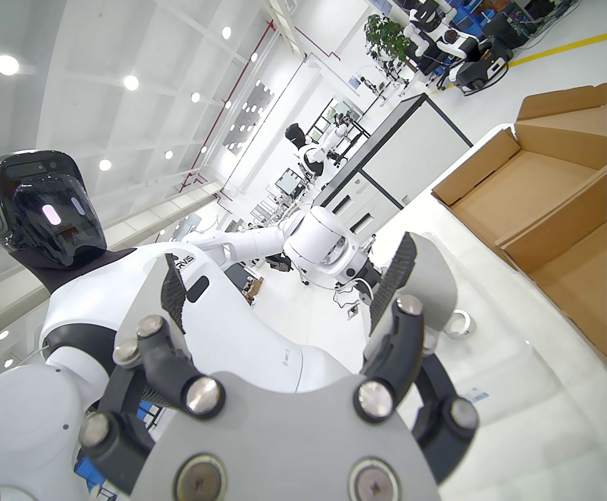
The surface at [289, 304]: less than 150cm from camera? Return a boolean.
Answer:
false
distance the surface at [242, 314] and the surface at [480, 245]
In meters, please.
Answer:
0.50m
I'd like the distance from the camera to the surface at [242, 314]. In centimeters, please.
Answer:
46cm
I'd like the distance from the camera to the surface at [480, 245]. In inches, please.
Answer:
17in
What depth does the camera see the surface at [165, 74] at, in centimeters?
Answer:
371cm
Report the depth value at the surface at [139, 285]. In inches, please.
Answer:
14in
